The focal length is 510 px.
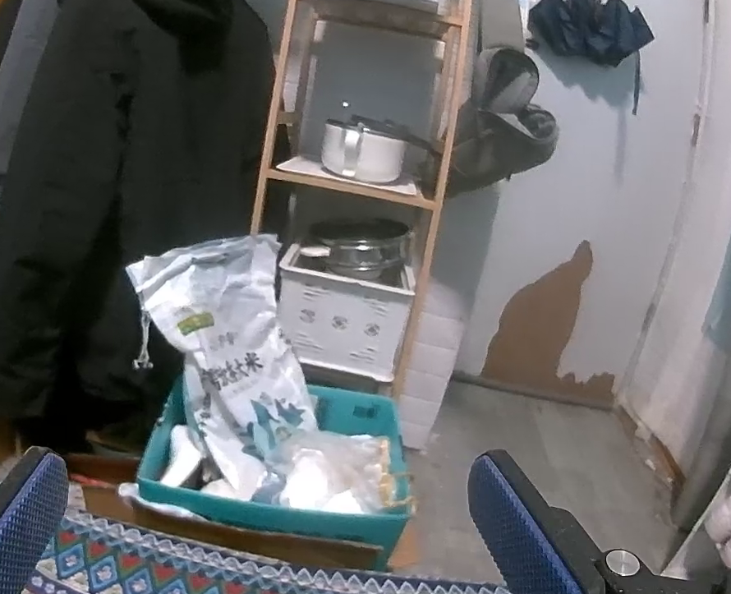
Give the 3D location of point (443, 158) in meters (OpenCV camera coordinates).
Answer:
(0.130, -0.219, 0.785)

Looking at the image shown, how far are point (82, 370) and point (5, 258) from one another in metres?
0.239

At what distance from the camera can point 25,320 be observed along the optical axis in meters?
0.584

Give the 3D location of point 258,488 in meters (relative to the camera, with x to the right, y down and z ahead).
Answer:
(-0.135, 0.252, 0.622)

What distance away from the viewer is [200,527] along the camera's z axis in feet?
1.845

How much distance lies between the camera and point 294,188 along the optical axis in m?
1.056

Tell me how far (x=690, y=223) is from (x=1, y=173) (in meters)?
1.885

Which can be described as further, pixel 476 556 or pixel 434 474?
pixel 434 474

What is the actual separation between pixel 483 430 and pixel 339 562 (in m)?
0.967

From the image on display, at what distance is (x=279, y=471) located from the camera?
24.87 inches

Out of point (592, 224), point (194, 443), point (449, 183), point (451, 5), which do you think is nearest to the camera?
point (194, 443)

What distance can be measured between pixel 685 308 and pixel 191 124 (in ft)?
5.300

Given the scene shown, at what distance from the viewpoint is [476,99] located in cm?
80.5

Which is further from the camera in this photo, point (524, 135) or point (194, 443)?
point (524, 135)

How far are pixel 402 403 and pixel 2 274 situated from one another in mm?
969

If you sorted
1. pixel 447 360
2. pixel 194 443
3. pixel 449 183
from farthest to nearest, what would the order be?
pixel 447 360, pixel 449 183, pixel 194 443

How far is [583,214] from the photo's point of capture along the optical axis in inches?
61.19

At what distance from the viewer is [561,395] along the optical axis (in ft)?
5.793

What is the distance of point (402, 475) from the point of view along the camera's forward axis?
0.661m

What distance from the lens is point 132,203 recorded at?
626mm

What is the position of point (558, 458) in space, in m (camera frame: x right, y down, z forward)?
(0.605, 0.478, 1.420)

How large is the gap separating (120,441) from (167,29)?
2.533ft
